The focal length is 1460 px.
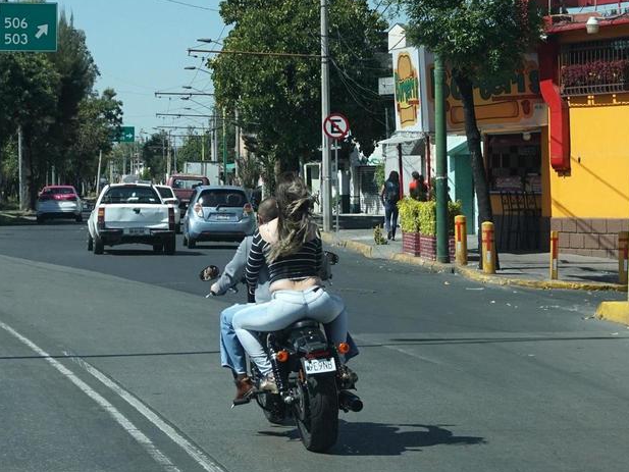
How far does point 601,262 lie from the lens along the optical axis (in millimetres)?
31751

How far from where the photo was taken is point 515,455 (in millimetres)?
9560

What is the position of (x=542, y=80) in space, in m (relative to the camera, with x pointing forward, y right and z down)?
(33.86, 5.29, -3.62)

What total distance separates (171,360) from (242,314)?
463cm

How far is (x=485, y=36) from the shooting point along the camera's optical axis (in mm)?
26485

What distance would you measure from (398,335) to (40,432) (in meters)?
7.44

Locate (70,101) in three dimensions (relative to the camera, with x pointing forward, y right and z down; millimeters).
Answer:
(77261, -13038, -7198)

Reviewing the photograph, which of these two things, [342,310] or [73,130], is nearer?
[342,310]

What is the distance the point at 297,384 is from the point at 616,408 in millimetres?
3343

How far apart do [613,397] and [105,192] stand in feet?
76.5

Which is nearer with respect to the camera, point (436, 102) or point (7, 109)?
point (436, 102)

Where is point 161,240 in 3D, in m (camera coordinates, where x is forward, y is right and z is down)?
(34.57, -3.64, 0.10)

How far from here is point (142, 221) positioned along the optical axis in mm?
34101

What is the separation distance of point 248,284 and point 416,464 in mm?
1930

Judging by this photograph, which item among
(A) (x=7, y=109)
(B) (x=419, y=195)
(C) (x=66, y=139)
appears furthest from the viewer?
(C) (x=66, y=139)

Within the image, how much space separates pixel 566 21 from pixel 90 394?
76.3 feet

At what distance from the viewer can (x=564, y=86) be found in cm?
3310

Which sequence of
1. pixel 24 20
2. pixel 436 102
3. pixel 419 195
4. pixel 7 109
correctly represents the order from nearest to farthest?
pixel 436 102 < pixel 419 195 < pixel 24 20 < pixel 7 109

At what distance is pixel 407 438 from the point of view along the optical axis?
1007 centimetres

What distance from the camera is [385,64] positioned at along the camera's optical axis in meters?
58.6

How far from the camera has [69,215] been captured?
2435 inches

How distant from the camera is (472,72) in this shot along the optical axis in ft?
90.7

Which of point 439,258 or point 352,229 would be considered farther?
point 352,229
